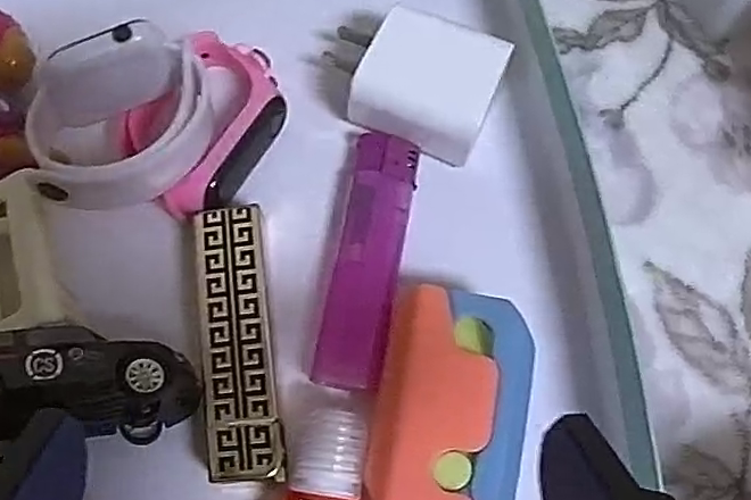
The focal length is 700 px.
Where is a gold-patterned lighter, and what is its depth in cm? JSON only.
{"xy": [241, 336], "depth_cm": 19.2}
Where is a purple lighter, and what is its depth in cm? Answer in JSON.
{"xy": [368, 267], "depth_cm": 20.5}
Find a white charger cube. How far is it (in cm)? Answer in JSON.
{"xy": [431, 81], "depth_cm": 20.8}
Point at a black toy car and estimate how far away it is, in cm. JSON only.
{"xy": [55, 377], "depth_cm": 16.6}
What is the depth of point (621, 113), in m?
0.234
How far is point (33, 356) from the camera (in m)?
0.169
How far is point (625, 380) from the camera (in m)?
0.177
